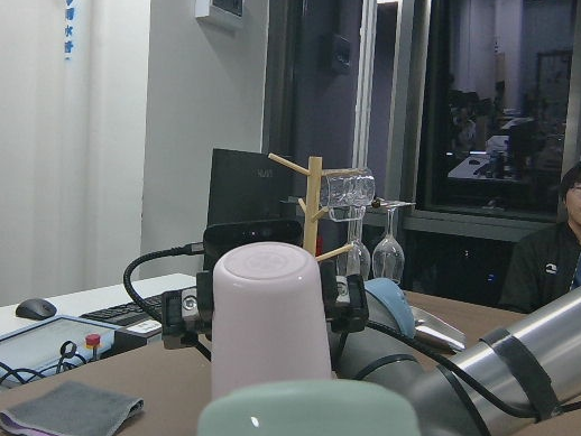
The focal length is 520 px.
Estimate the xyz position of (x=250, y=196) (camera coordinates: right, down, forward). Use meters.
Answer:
(-0.091, -0.049, 1.186)

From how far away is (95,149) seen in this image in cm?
254.9

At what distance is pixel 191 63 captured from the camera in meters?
2.605

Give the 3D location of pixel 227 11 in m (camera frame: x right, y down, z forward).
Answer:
(-0.331, -1.079, 2.693)

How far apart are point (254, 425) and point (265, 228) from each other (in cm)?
35.9

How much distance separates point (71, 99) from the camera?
244.8 centimetres

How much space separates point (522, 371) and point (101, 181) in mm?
2398

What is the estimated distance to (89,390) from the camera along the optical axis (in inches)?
27.10

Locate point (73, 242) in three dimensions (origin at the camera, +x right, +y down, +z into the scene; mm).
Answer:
(-1079, 123, 2558)

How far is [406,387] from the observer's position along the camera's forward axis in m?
0.478

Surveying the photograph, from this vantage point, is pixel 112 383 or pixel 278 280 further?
pixel 112 383

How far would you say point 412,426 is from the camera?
161 mm

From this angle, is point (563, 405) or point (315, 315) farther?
point (563, 405)

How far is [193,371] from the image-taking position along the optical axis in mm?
801

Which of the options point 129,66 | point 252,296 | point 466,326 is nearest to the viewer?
point 252,296

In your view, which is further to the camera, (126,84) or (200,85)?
(200,85)

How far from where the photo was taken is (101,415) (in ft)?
2.062

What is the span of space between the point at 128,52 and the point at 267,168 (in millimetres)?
1493

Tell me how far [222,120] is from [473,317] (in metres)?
2.000

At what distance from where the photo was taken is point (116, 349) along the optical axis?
1.053 m

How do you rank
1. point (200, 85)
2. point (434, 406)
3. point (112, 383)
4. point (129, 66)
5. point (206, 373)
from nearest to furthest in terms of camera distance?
point (434, 406) < point (112, 383) < point (206, 373) < point (129, 66) < point (200, 85)

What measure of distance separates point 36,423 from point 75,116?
2136 millimetres

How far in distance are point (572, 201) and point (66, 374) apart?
5.690 feet
